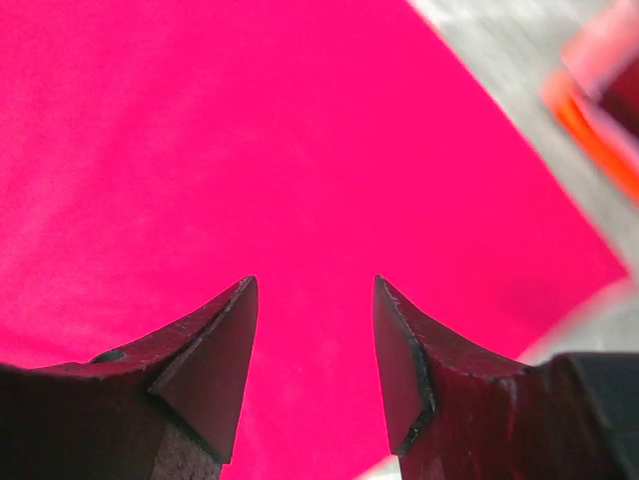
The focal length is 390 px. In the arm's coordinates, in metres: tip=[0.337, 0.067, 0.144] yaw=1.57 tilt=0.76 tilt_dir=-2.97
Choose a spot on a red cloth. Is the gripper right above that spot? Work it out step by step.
Red cloth: at (312, 147)
Going straight down, the gripper lands at: (352, 240)
Offset right in the image ≈ -0.029 m
Offset up in the image ≈ 0.065 m
Image right, in the arm's axes = (cos(yaw), sin(yaw)) = (cos(1.57), sin(1.57)) = (0.001, 1.000)
Image up, in the arm's axes = (-sin(yaw), cos(yaw)) = (-1.000, 0.001)
Move = offset right * image right + offset up * image up = -0.029 * (0.001, 1.000) + 0.065 * (-1.000, 0.001) = (-0.065, -0.029) m
Target = tip + move = (0.337, 0.067) + (-0.065, -0.029) = (0.272, 0.038) m
Distance to move = sqrt((-0.065)^2 + (-0.029)^2) = 0.071 m
Lined up (within 0.02 m)? 0.071 >= 0.02, so no
